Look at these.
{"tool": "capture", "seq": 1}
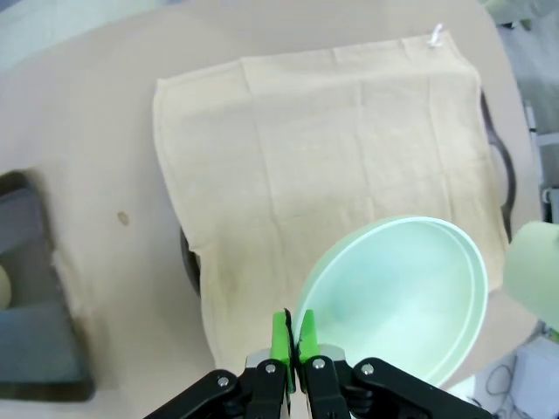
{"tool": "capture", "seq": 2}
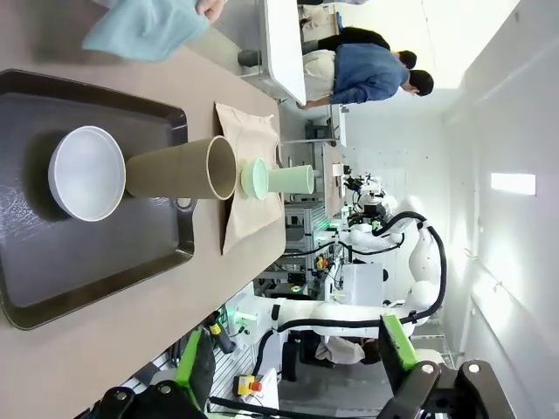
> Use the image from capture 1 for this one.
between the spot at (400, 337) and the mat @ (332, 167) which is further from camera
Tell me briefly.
The mat @ (332, 167), by depth.
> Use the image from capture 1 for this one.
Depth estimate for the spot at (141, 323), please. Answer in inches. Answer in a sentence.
Its depth is about 12.1 inches.
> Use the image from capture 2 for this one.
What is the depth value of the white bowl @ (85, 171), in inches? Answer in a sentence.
It's 14.8 inches away.
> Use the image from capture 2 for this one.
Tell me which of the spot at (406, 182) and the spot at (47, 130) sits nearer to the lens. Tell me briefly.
The spot at (47, 130).
